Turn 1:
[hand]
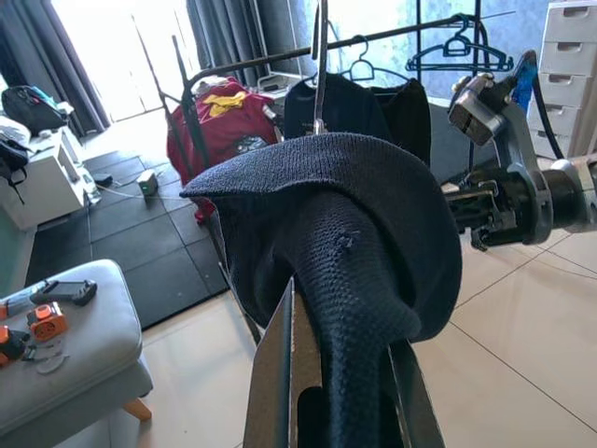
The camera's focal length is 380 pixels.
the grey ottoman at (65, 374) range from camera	0.909 m.
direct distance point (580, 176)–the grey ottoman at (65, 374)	1.075 m.
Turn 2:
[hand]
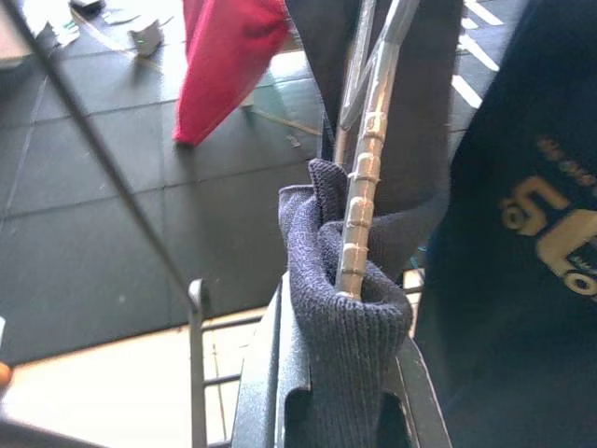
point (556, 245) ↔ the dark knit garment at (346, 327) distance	0.267 m.
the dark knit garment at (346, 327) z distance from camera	0.062 m.
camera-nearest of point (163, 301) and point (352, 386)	Point (352, 386).
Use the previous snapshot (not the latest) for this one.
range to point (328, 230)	0.086 m.
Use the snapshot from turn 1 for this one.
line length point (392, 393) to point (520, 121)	0.287 m.
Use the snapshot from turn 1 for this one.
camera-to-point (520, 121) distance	0.286 m.
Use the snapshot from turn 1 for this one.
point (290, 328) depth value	0.073 m.
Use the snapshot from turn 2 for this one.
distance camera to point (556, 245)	0.266 m.
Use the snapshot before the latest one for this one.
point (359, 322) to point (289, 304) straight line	0.015 m.
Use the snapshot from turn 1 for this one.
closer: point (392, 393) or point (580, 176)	Point (392, 393).
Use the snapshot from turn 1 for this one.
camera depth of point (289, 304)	0.077 m.
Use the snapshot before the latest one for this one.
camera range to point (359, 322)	0.068 m.
